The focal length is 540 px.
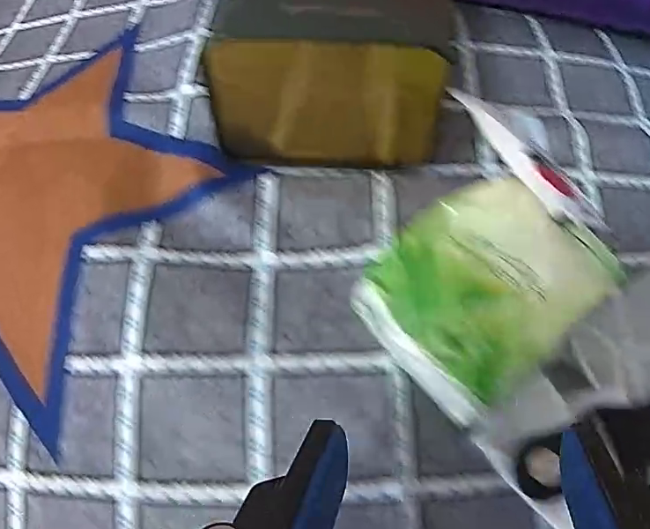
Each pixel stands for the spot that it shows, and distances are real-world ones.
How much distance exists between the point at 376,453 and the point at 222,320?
0.210 ft

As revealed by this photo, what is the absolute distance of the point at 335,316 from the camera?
6.84 inches

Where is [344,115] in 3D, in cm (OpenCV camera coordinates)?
(0.5, -5.1, 18.1)

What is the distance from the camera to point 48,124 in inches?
8.52

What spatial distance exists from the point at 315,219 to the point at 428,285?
5.5 centimetres

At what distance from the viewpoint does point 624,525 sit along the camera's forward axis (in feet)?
0.227

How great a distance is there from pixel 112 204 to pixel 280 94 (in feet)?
0.252

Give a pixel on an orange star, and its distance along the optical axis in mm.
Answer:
(21, 205), 197 mm

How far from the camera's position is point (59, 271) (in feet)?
0.600

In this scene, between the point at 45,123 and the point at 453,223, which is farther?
the point at 45,123

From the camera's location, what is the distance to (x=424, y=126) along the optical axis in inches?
7.16

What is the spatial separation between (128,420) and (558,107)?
21.7cm

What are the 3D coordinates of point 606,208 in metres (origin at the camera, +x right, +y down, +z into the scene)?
(0.112, -0.024, 0.196)

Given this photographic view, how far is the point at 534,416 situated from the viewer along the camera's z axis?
156 millimetres

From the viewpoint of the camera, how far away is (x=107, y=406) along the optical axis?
0.524 ft

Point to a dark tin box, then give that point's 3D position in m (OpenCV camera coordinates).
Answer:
[331, 36], at (-0.001, -0.068, 0.152)

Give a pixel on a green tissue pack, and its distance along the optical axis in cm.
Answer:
(488, 285), 15.5 cm

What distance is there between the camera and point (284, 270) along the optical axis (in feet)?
0.600

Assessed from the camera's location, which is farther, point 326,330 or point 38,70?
point 38,70

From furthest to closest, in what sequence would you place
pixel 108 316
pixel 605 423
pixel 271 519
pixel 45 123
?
pixel 45 123 → pixel 108 316 → pixel 605 423 → pixel 271 519
